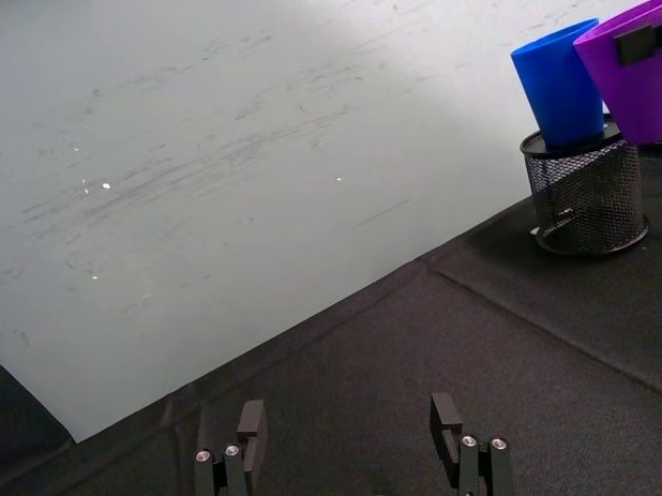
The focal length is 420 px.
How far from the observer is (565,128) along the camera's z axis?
1.092ft

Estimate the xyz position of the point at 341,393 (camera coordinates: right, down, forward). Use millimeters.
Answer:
(8, 115, 335)

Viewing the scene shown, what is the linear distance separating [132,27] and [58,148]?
19.1cm

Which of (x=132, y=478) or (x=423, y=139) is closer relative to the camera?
(x=132, y=478)

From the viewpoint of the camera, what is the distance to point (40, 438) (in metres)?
0.489

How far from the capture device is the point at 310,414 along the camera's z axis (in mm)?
328

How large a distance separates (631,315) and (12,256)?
2.391 ft

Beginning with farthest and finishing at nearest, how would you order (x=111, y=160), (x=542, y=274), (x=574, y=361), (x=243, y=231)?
(x=243, y=231)
(x=111, y=160)
(x=542, y=274)
(x=574, y=361)

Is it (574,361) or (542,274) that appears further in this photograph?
(542,274)

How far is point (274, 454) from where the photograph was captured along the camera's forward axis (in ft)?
1.003

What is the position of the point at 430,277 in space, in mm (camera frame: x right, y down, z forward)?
(100, 30, 428)

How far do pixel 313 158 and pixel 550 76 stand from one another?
1.354ft

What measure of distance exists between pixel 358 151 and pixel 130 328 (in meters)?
0.468

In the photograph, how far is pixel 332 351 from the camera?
385mm

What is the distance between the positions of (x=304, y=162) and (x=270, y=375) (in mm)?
384

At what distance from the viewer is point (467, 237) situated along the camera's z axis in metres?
0.468

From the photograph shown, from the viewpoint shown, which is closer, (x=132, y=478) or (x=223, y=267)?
(x=132, y=478)

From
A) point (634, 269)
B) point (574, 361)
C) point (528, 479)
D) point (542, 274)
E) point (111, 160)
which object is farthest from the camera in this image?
point (111, 160)

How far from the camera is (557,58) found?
0.304 meters

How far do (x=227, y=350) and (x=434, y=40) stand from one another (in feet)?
2.053

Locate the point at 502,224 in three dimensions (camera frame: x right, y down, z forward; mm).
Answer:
(189, -26, 463)

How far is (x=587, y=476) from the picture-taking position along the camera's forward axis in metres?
0.216

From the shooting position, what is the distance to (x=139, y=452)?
0.362 meters
